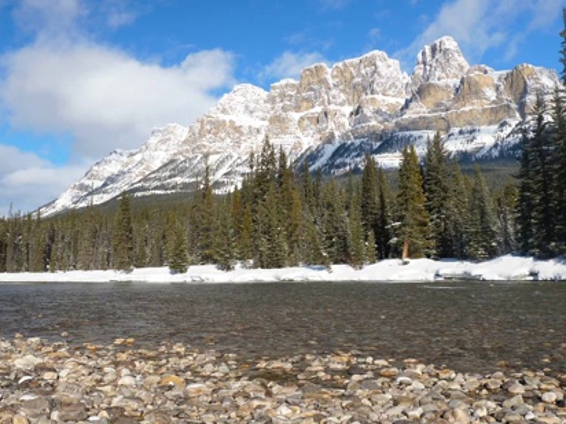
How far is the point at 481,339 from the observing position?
16.5m

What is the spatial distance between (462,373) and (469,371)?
0.59 meters

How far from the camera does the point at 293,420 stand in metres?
8.29

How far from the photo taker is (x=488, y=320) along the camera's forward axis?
69.3ft

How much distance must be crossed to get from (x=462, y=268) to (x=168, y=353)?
2032 inches

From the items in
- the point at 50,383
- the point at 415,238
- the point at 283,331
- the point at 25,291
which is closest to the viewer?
the point at 50,383

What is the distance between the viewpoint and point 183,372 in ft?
39.6

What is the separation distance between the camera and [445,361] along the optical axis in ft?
44.0

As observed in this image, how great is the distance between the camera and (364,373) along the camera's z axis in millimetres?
11856

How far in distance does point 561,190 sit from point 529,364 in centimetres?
4806

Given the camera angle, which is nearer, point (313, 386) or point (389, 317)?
point (313, 386)

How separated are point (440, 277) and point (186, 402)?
55219 millimetres

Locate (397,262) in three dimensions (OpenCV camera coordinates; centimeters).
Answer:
(1538, 685, 6929)

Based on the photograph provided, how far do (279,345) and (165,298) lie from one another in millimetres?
24884

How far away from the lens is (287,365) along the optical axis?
42.1 feet

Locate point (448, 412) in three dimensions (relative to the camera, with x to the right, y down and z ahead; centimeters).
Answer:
(265, 322, 835)

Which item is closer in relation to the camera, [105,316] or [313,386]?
[313,386]

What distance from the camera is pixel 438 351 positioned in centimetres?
1471

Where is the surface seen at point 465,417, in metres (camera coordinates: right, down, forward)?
(2.81, 3.20, 8.08)

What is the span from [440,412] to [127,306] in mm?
26804

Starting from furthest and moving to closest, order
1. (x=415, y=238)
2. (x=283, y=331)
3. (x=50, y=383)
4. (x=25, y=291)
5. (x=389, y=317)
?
(x=415, y=238) > (x=25, y=291) > (x=389, y=317) > (x=283, y=331) > (x=50, y=383)

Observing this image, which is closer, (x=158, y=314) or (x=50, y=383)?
(x=50, y=383)

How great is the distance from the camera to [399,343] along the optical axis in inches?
639
